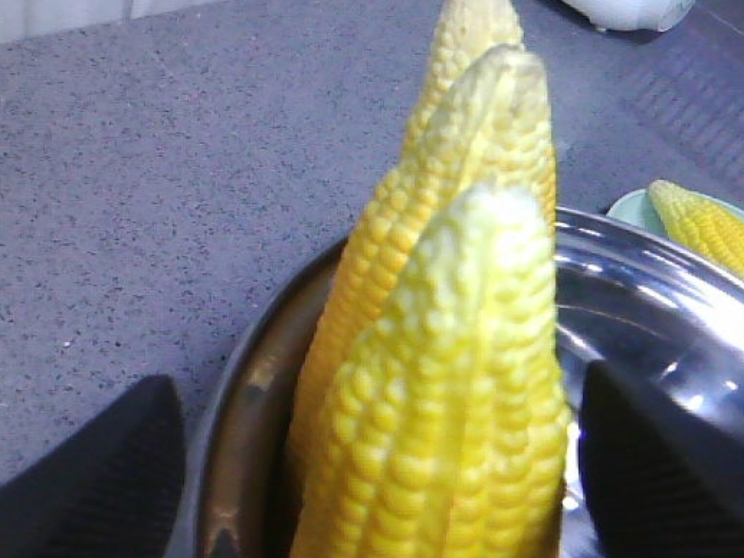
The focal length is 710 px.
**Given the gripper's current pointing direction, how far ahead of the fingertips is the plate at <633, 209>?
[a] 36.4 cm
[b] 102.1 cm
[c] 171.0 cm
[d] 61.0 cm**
[a] 36.4 cm

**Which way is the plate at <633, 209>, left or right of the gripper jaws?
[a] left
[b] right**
[b] right

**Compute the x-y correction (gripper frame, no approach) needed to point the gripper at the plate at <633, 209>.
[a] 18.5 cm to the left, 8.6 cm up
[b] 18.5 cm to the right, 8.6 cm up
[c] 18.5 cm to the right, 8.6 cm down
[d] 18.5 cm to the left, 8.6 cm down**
[c] 18.5 cm to the right, 8.6 cm down

